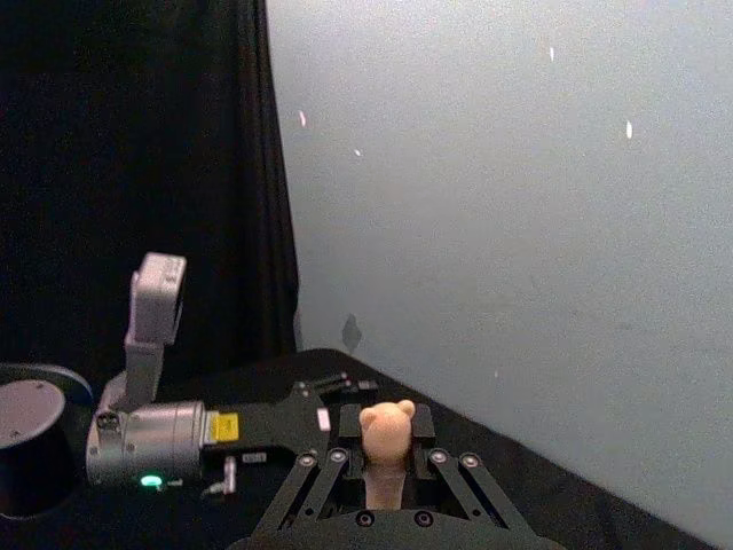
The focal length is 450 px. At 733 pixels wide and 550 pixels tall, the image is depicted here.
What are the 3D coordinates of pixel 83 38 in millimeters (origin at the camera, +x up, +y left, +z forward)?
(427, 505, 804)

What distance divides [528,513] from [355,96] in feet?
2.045

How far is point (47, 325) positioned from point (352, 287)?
0.585 m

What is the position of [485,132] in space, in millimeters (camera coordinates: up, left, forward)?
(170, -144, 534)

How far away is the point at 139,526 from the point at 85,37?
0.819m

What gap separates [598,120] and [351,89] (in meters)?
0.427

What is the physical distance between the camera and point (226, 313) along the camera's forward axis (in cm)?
101.7

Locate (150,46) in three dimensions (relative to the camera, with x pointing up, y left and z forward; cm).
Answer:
(44.0, 40.8, 85.8)

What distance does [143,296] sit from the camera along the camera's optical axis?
24.9cm

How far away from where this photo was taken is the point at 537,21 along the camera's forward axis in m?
0.459

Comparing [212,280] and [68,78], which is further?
[212,280]

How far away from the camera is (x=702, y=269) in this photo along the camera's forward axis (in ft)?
1.225

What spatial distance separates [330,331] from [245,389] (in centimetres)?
22.5

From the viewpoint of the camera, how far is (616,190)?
42.0 cm

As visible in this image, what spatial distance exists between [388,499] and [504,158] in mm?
447

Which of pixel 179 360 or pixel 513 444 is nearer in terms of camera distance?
pixel 513 444

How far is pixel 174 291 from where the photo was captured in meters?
0.254

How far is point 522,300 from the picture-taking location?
0.525m

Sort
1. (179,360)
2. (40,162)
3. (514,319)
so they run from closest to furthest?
(514,319), (40,162), (179,360)

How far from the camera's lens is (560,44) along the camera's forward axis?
17.45 inches

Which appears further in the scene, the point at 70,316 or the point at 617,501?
the point at 70,316

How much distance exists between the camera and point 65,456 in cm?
30.4

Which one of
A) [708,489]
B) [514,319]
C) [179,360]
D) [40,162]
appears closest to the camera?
[708,489]
